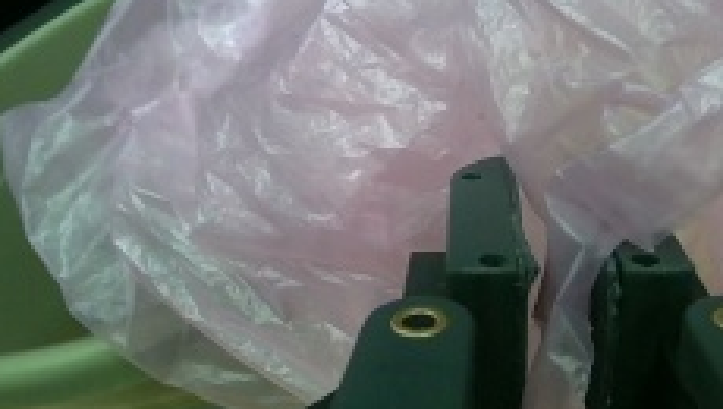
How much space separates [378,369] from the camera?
6.6cm

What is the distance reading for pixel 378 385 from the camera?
6.4 cm

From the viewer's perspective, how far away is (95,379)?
0.145 meters

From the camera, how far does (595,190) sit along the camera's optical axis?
0.086 metres

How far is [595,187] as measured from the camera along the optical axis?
8.6 centimetres

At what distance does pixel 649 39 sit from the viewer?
0.325 ft

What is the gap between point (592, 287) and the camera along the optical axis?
0.277 ft

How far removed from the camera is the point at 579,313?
0.085m

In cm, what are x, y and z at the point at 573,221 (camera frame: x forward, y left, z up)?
(8.7, -2.8, -0.2)

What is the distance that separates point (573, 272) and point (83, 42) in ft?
0.896

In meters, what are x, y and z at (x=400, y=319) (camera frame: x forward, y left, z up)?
(0.073, -0.004, -0.012)

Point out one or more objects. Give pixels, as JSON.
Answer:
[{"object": "bag", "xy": [337, 80]}]
